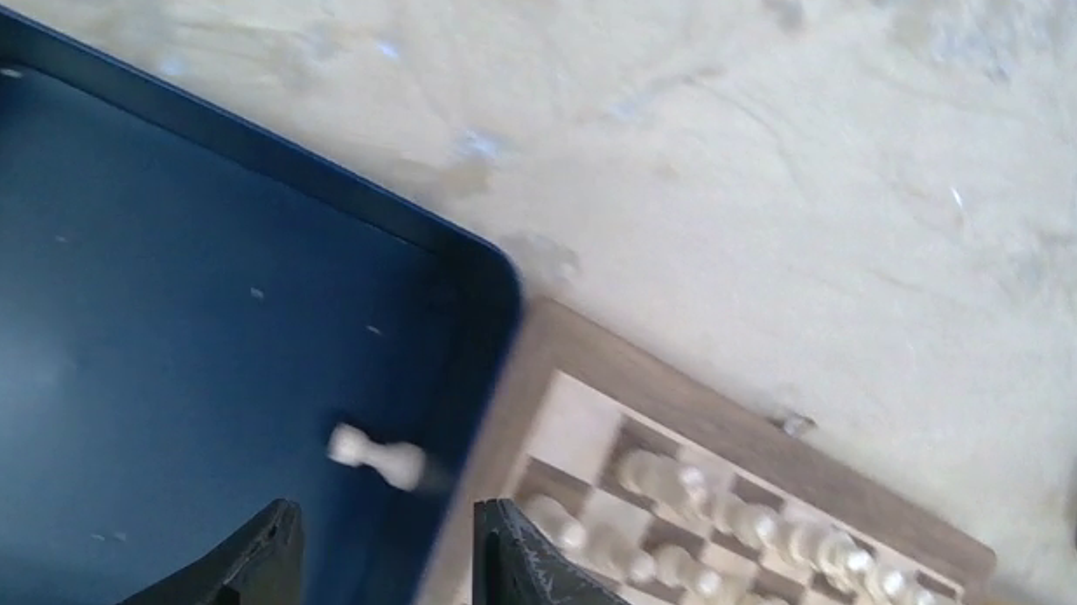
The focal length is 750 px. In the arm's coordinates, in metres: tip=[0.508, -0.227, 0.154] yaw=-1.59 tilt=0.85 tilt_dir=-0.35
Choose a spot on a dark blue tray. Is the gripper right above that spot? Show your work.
Dark blue tray: pixel (100, 295)
Going straight down, the gripper lands at: (290, 443)
Gap right in the picture ≈ -0.062 m
Gap up in the picture ≈ 0.051 m
Picture right, in the arm's axes = (cos(yaw), sin(yaw)) = (cos(-1.59), sin(-1.59)) = (-0.019, -1.000)
Picture up, in the arm's axes = (-sin(yaw), cos(yaw)) = (1.000, -0.019)
Move = gap right * picture right + gap up * picture up = -0.062 * (-0.019, -1.000) + 0.051 * (1.000, -0.019) = (0.052, 0.061) m
Target = tip + move = (0.508, -0.227) + (0.052, 0.061) = (0.560, -0.166) m
Distance to move = sqrt(0.052^2 + 0.061^2) = 0.080 m
Lined up (within 0.02 m)? 0.080 >= 0.02, so no
